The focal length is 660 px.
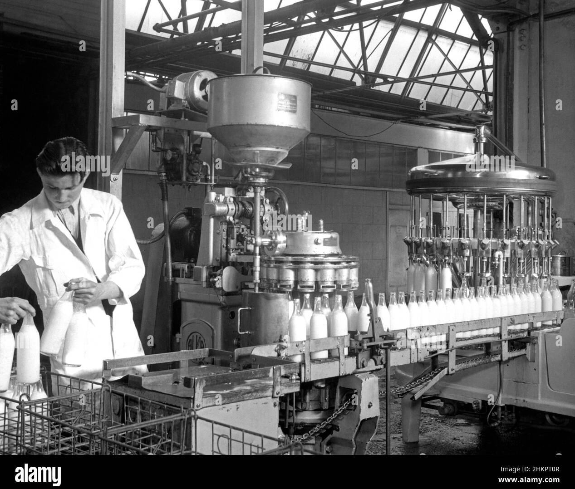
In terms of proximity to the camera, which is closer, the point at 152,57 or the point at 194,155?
the point at 194,155

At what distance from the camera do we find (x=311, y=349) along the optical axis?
2.64 meters

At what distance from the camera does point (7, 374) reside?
1.99 metres

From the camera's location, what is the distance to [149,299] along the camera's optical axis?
478 centimetres

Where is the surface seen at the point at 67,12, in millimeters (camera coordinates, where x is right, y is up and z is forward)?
(-2330, 2452, 7015)

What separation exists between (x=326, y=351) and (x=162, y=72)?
22.6 feet

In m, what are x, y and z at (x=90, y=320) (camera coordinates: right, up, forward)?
(-0.74, -0.29, 2.49)

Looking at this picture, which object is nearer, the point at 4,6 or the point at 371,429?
the point at 371,429

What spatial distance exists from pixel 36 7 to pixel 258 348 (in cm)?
565

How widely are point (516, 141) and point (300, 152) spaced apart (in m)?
5.69

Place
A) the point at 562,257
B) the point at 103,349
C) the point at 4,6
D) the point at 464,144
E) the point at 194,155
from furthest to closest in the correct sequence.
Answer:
the point at 464,144 > the point at 4,6 > the point at 562,257 > the point at 194,155 > the point at 103,349

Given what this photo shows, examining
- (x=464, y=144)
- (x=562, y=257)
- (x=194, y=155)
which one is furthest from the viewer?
(x=464, y=144)

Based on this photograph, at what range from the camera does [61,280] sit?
2.53m

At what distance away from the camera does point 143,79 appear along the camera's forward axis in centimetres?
357

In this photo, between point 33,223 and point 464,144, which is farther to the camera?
point 464,144

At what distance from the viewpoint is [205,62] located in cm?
857

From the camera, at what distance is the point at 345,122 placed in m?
11.6

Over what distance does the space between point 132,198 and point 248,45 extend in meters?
5.56

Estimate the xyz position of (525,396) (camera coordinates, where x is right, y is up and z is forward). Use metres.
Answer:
(1.52, -0.97, 4.24)

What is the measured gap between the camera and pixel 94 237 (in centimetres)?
260

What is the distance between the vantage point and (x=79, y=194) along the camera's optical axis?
8.37 ft

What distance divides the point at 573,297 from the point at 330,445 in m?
2.65

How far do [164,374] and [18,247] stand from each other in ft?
2.50
